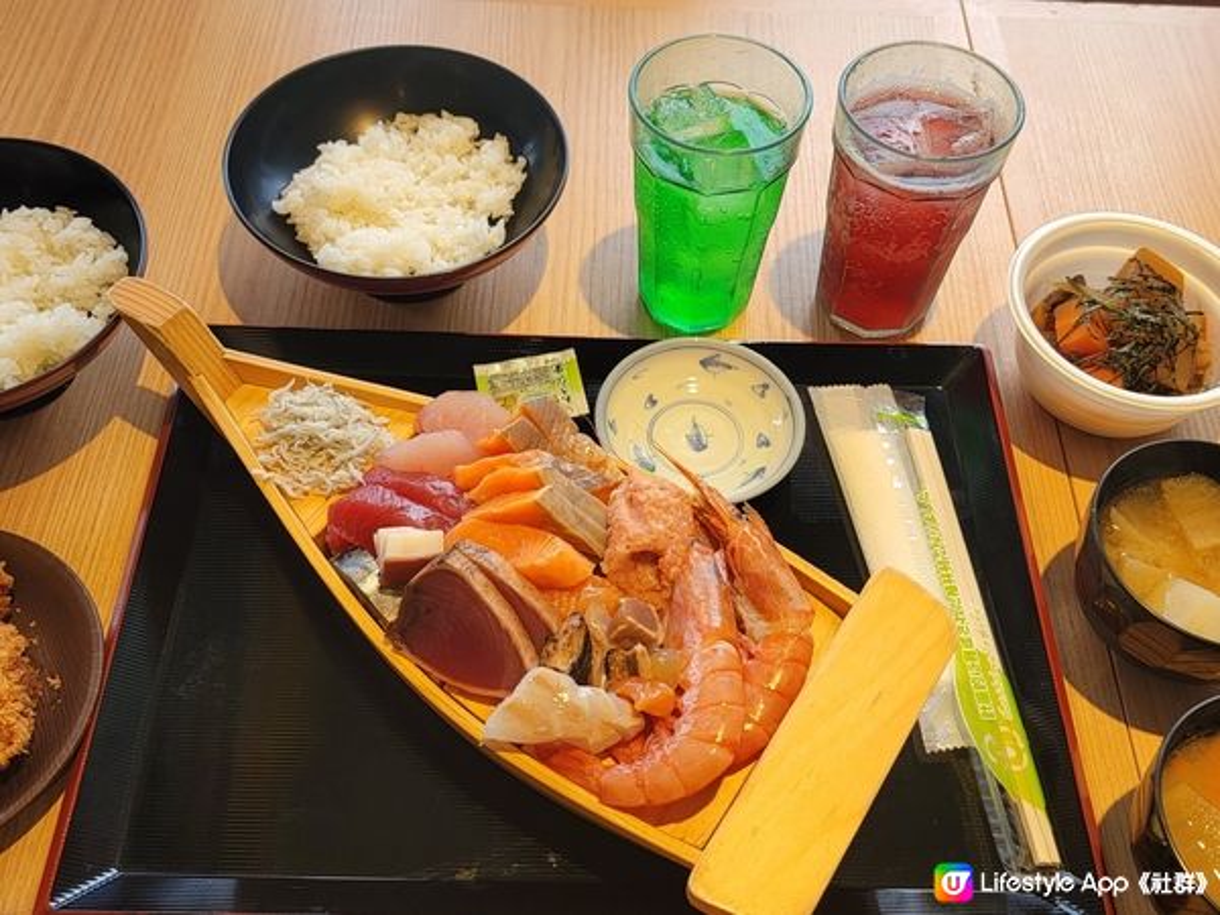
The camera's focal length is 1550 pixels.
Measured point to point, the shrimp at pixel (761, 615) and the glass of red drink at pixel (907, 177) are 18 cm apart.
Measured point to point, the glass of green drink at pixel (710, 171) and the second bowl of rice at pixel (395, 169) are 16 cm apart.
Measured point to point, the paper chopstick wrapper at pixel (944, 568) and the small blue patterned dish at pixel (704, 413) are 12 cm apart.
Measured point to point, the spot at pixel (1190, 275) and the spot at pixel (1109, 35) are 23 cm apart.
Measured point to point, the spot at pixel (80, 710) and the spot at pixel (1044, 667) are 36 cm apart.
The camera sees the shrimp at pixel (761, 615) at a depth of 58 cm.
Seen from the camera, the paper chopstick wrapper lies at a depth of 62 cm.
